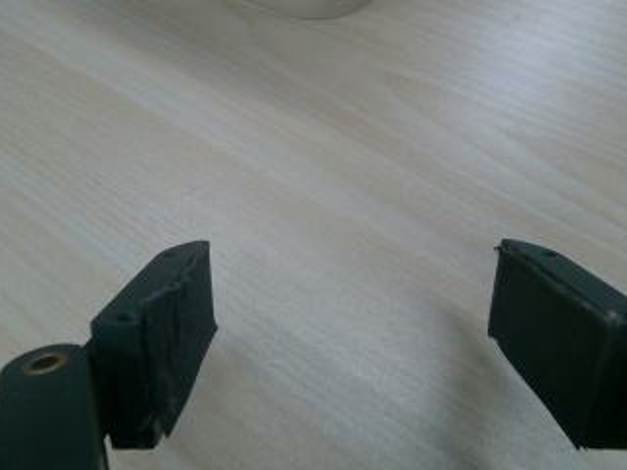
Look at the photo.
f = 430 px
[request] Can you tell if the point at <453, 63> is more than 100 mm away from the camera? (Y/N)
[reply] Y
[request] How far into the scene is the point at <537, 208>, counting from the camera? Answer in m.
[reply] 0.134
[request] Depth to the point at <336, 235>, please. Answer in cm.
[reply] 13.0
